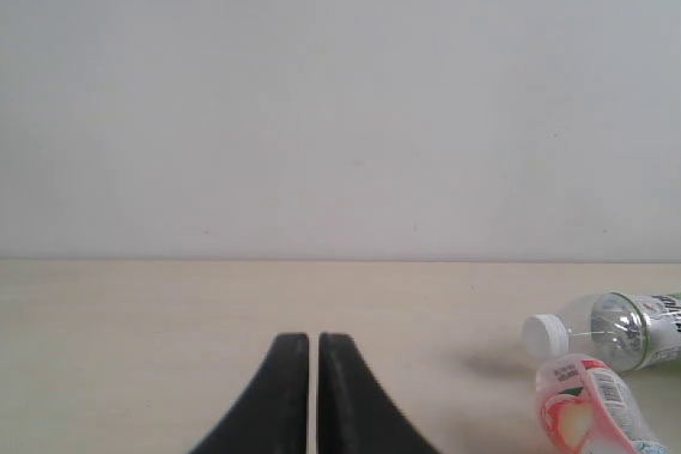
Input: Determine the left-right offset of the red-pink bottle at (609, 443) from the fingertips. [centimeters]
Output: right 15.5
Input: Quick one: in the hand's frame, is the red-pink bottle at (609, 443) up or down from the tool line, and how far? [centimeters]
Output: down 15.0
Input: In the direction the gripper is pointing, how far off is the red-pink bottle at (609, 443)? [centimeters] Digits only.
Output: 15.2
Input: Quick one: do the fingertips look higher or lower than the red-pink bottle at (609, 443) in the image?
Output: higher
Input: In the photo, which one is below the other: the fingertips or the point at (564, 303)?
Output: the fingertips
